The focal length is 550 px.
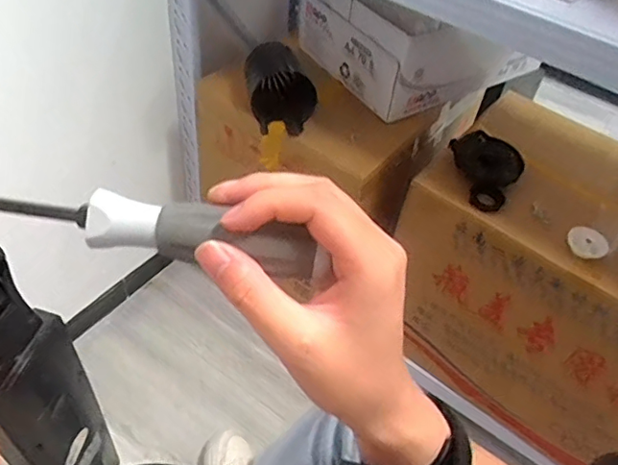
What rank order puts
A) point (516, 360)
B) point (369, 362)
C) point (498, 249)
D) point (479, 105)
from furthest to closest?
point (479, 105) → point (516, 360) → point (498, 249) → point (369, 362)

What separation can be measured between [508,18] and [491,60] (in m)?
0.448

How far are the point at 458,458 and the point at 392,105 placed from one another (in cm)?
84.2

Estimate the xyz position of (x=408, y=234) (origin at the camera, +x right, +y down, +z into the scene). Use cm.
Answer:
(18.7, 0.5, 103.9)

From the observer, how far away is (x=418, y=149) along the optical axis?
1.182 meters

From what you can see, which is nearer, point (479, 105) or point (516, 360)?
point (516, 360)

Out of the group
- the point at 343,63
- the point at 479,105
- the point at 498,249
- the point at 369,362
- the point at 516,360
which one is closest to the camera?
the point at 369,362

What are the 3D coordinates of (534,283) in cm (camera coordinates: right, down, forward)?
(36.1, 8.2, 88.0)

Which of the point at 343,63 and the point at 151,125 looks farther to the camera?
the point at 151,125

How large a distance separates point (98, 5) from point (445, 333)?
980 millimetres

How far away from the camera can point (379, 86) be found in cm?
106.3

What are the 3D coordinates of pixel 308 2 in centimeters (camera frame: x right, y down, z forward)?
(-0.1, -49.6, 119.0)

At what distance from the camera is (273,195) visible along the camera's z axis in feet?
0.773

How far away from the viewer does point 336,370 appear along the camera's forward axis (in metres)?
0.242

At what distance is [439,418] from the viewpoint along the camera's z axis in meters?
0.315

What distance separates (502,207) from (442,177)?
0.107m

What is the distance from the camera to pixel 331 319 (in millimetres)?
242

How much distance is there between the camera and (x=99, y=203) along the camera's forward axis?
25.4 centimetres

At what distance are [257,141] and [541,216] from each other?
0.532m

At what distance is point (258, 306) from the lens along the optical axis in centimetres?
23.6

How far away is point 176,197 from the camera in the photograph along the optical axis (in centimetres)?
138.9

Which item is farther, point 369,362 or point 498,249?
point 498,249

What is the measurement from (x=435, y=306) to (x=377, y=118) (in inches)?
15.43
